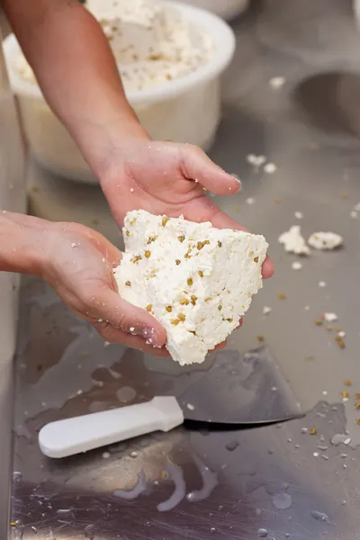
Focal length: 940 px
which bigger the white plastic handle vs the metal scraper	the metal scraper
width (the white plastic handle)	0.029 meters
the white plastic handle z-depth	0.820 meters
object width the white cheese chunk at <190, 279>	0.121 meters
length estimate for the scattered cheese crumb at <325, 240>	0.037 meters
